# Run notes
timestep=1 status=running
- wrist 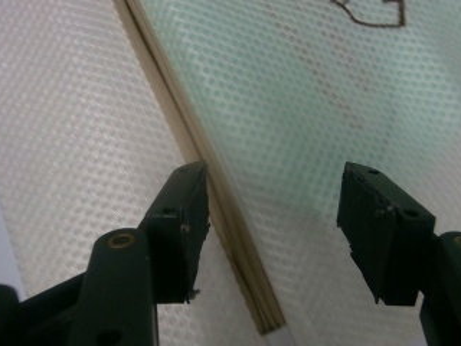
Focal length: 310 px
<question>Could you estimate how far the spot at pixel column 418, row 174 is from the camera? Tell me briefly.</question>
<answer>Its depth is about 14 centimeters.</answer>
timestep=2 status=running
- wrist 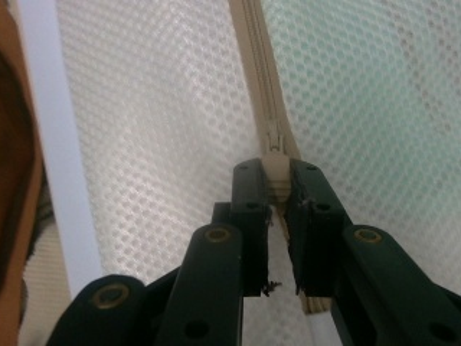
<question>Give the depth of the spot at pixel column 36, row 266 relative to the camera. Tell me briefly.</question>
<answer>It's 20 centimeters away.</answer>
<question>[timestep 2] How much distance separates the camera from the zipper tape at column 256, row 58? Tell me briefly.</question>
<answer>Approximately 12 centimeters.</answer>
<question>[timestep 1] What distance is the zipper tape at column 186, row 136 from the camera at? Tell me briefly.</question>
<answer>The depth is 15 centimeters.</answer>
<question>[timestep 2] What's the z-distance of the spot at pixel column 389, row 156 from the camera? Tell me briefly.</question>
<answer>Roughly 14 centimeters from the viewpoint.</answer>
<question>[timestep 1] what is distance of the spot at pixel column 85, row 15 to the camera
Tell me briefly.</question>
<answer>Looks like 16 centimeters.</answer>
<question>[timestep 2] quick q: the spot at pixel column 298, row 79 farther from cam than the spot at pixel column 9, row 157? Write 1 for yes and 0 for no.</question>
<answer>0</answer>
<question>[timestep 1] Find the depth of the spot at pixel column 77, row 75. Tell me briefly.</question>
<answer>15 centimeters from the camera.</answer>
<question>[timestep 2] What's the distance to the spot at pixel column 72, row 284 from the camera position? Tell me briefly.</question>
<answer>The spot at pixel column 72, row 284 sits about 13 centimeters away.</answer>
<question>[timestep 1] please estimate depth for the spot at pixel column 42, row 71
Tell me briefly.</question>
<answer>Somewhere near 15 centimeters.</answer>
